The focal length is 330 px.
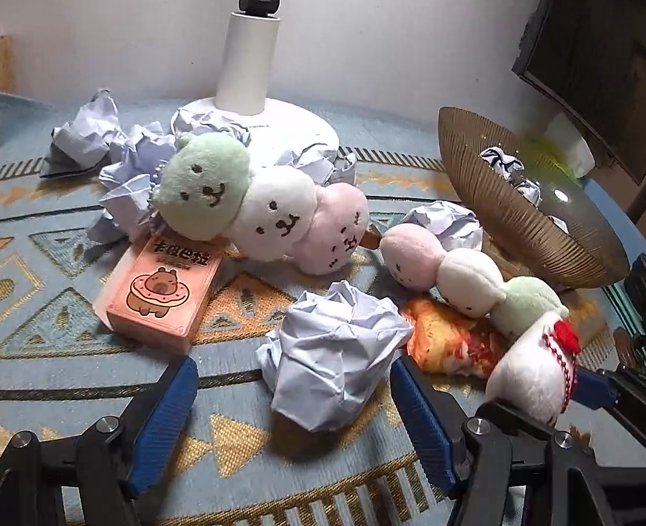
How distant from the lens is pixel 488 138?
0.366 m

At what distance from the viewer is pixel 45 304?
123 mm

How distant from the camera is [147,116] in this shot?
27.6 centimetres

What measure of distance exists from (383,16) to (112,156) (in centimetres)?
34.8

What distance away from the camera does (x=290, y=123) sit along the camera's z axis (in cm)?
29.4

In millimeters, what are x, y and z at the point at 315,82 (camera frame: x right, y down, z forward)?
(-5, -225, 360)

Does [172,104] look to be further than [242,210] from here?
Yes

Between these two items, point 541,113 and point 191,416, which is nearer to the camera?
point 191,416

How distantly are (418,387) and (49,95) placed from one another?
0.428 metres

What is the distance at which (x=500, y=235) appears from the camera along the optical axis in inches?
9.62

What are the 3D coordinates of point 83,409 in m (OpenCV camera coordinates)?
(-0.101, 0.063, 0.100)

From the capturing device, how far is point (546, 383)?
0.304 ft

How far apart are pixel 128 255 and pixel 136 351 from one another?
0.049 m

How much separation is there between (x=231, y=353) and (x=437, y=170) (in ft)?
1.056

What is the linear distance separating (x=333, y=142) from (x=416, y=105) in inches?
8.97

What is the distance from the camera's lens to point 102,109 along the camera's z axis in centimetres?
17.4

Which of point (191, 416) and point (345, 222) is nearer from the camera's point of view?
point (191, 416)

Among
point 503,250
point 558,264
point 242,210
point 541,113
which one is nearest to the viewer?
point 242,210

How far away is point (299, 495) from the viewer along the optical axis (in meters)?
0.108

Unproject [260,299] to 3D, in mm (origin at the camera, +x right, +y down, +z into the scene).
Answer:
(-33, 19, 169)

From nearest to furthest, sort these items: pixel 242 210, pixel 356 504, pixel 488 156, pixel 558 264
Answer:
pixel 356 504 < pixel 242 210 < pixel 558 264 < pixel 488 156

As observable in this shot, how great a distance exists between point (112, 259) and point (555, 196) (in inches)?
19.66

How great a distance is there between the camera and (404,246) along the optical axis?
170 millimetres
